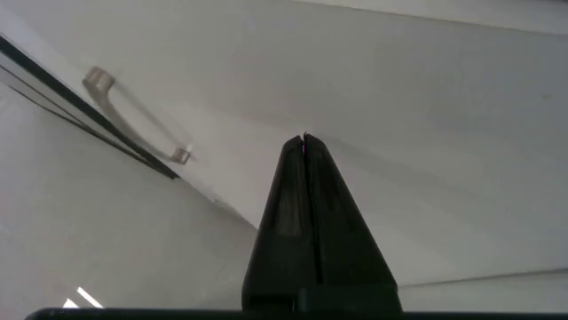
Work out how far the surface at (245, 260) is from the camera's viewpoint. Report lengths in cm. Just the number.
Answer:
94.7
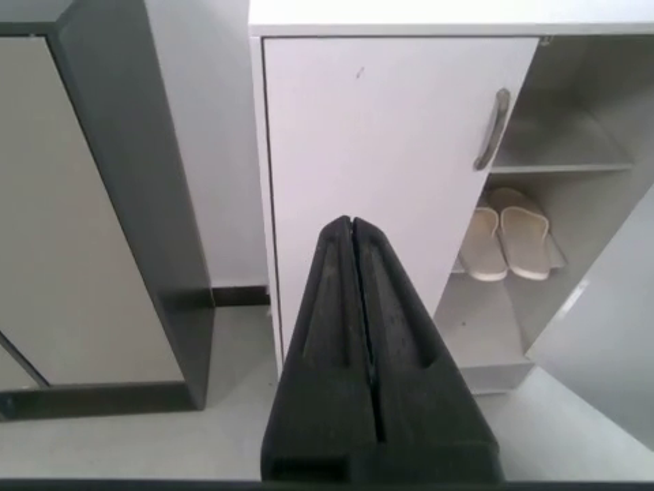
Work out how far the surface at (515, 278) is from the camera's viewpoint. Report lengths in cm. Just the number.
Answer:
106.4
